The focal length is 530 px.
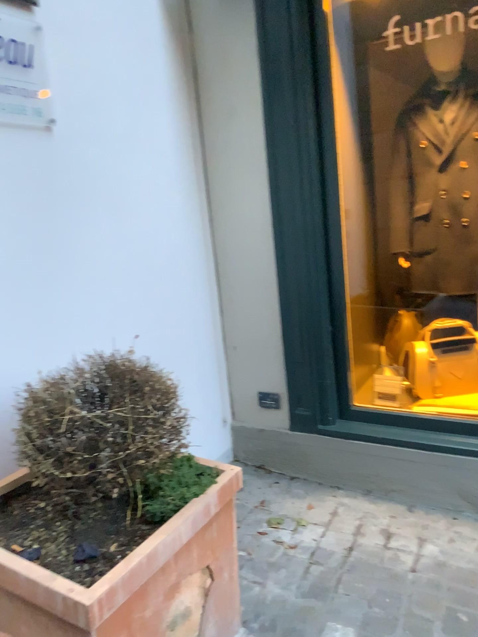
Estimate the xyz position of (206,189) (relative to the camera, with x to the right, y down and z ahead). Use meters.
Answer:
(-0.14, -0.55, 2.37)

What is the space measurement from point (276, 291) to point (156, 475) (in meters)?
1.19

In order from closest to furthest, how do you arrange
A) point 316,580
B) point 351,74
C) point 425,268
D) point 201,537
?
point 201,537
point 316,580
point 425,268
point 351,74

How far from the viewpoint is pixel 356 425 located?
7.45 ft

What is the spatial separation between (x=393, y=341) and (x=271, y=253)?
0.85 m

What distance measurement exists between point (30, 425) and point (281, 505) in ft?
4.36

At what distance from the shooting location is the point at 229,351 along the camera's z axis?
250cm

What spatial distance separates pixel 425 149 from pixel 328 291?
2.70ft

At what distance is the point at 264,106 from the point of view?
219cm

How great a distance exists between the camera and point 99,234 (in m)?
1.85

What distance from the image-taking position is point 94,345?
5.99 feet

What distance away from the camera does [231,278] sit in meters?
2.44

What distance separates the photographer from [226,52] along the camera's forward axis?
222cm

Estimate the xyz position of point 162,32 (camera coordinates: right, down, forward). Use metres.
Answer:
(-0.31, -1.14, 2.15)

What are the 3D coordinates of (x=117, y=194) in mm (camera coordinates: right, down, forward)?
(-442, -429, 1925)

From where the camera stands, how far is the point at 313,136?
2.15 metres

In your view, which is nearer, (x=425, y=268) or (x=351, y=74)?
(x=425, y=268)

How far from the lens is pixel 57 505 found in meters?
1.30

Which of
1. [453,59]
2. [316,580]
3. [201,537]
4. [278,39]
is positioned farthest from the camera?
[453,59]

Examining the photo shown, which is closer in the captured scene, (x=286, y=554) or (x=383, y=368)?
(x=286, y=554)

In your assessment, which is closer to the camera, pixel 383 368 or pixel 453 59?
pixel 383 368

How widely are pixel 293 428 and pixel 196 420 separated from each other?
0.45 m

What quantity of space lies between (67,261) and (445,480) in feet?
5.39
